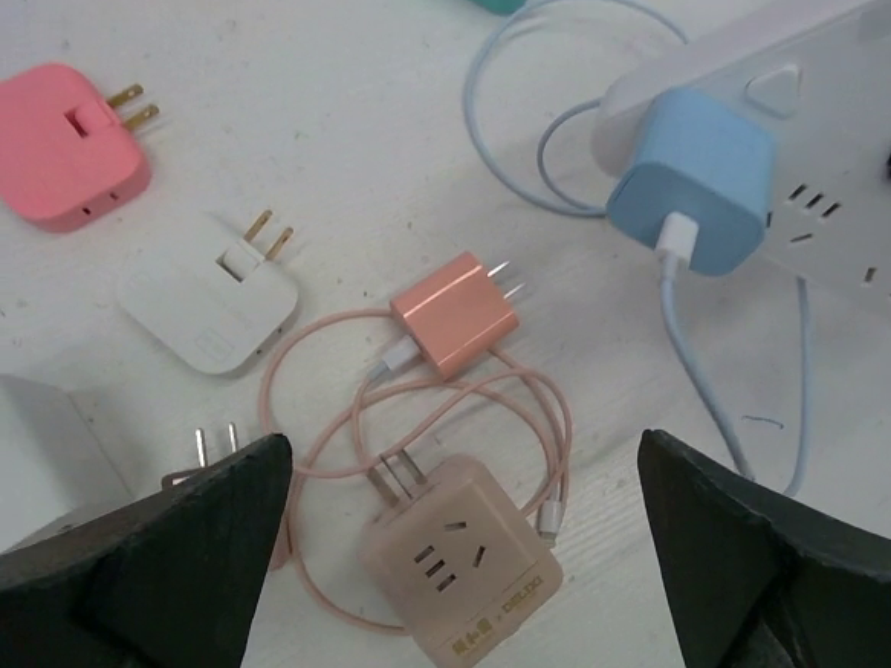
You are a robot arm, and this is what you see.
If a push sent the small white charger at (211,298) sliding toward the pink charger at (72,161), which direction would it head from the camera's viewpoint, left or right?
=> left
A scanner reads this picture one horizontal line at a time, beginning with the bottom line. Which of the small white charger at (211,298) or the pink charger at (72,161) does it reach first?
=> the small white charger
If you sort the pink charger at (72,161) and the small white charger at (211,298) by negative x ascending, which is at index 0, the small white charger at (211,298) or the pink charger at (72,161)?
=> the small white charger
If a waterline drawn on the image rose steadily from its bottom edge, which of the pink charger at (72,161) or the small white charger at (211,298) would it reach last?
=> the pink charger
